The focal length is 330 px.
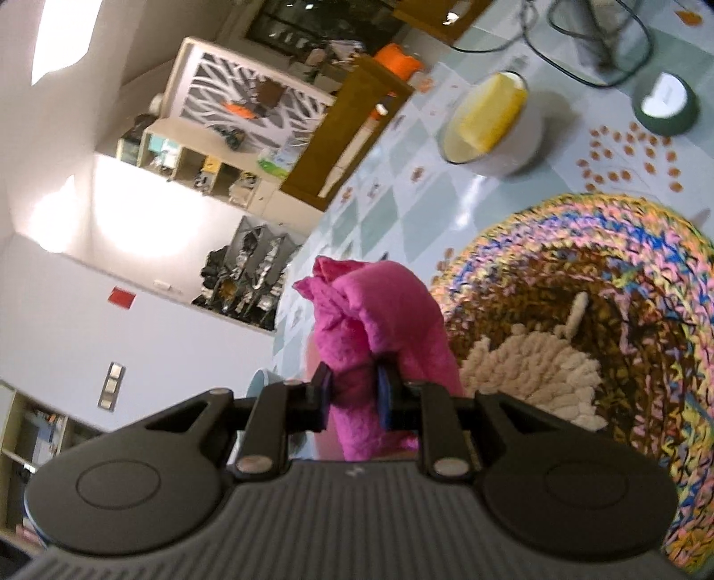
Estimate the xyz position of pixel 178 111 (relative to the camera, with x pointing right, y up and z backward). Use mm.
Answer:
(-1518, 1565, -2312)

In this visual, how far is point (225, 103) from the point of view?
2329mm

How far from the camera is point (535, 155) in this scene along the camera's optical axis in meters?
0.27

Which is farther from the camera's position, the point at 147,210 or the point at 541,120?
the point at 147,210

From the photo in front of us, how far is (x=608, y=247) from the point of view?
17.6cm

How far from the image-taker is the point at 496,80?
7.97 inches

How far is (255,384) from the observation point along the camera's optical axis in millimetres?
568

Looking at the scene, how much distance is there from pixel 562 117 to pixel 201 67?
9.247 ft

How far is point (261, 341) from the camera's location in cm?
195.1

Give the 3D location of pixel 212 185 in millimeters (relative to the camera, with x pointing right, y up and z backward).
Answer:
(-1220, 916, -2623)

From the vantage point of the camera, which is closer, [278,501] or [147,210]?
[278,501]

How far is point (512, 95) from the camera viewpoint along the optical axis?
19.9 centimetres

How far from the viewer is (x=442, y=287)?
0.33m

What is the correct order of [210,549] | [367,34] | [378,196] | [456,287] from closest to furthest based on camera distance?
[210,549]
[456,287]
[378,196]
[367,34]

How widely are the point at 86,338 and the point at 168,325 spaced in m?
0.51

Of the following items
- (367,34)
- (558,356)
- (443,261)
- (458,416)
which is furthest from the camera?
(367,34)

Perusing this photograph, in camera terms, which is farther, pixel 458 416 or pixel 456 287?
pixel 456 287

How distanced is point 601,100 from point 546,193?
0.374 ft

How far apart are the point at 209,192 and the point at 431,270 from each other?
2.79m

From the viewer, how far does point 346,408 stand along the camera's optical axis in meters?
0.12

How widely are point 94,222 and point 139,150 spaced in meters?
1.12

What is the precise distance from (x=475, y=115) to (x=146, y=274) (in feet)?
12.78

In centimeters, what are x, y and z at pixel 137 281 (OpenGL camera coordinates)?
(-249.4, 10.3, -329.5)
